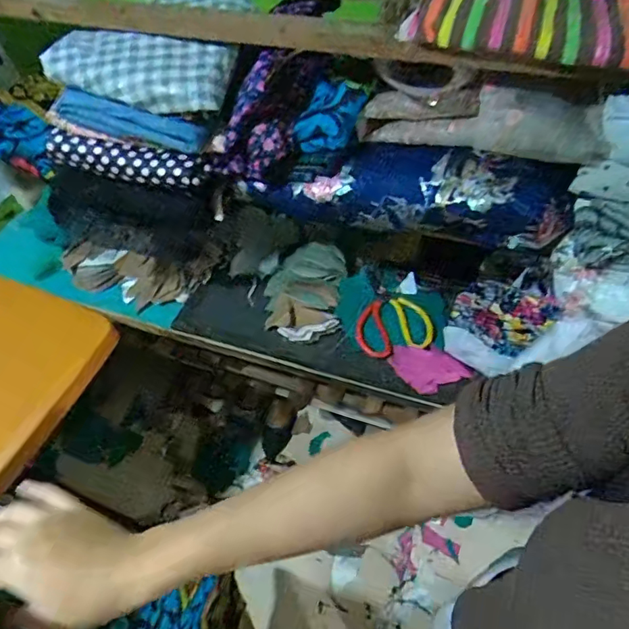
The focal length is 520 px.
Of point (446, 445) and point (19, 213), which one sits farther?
point (19, 213)

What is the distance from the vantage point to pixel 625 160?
538mm

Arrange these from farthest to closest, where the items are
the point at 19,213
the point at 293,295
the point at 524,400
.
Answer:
the point at 19,213
the point at 293,295
the point at 524,400

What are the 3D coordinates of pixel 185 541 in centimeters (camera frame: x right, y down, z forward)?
(-8.8, 15.6, 35.5)

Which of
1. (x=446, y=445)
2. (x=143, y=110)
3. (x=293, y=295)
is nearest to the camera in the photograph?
(x=446, y=445)

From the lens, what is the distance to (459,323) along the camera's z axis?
2.596 feet

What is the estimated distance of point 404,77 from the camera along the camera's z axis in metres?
0.581

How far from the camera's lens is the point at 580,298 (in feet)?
1.898

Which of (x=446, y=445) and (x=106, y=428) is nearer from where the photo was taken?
(x=446, y=445)

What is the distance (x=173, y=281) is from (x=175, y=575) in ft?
2.201

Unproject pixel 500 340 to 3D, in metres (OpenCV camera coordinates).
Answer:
(0.283, 0.040, 0.784)

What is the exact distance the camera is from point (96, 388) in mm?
1355

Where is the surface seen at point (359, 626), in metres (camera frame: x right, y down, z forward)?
(0.098, 0.677, 1.126)

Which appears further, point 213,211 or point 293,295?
point 293,295

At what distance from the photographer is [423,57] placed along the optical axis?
1.752ft

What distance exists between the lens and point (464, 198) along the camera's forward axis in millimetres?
595

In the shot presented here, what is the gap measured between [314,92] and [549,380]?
508 mm

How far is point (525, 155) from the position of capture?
1.895 feet

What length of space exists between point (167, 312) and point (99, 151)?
1.089ft

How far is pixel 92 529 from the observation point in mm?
357

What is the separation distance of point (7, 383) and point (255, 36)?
659 millimetres

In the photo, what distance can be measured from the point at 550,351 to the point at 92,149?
654 mm

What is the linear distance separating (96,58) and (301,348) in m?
0.503
